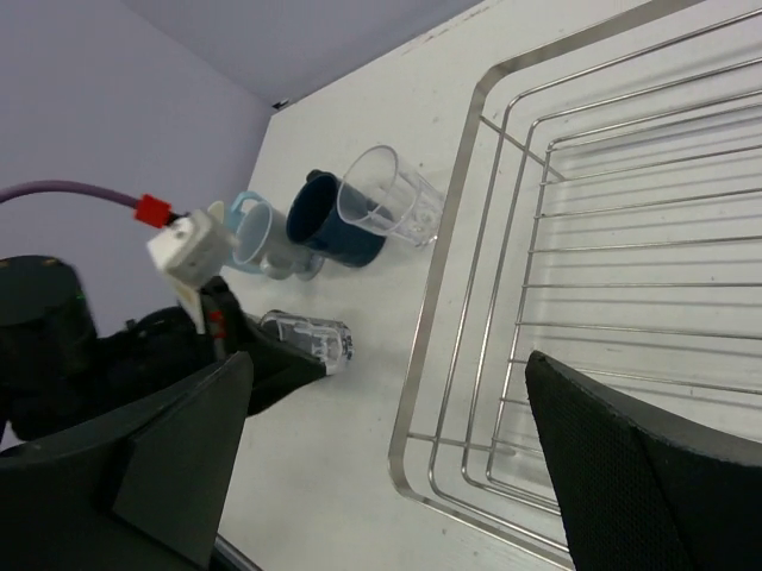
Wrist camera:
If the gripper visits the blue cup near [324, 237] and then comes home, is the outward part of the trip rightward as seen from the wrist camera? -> no
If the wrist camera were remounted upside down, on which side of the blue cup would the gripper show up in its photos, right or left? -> left
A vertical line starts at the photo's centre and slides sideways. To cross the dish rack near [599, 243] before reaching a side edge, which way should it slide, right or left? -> right
